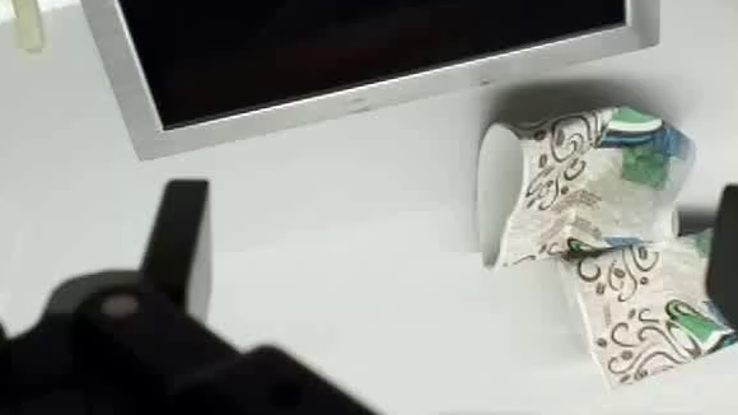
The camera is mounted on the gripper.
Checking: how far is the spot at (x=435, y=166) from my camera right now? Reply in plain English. The spot at (x=435, y=166) is at a depth of 21.3 inches.
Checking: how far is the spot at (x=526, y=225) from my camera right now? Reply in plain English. The spot at (x=526, y=225) is at a depth of 21.2 inches.
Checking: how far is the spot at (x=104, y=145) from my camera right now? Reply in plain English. The spot at (x=104, y=145) is at a depth of 19.8 inches.
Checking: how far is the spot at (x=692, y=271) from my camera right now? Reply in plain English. The spot at (x=692, y=271) is at a depth of 23.0 inches.
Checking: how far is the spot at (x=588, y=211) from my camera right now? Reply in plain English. The spot at (x=588, y=211) is at a depth of 21.2 inches.
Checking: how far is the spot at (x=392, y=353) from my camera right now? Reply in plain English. The spot at (x=392, y=353) is at a depth of 24.8 inches.
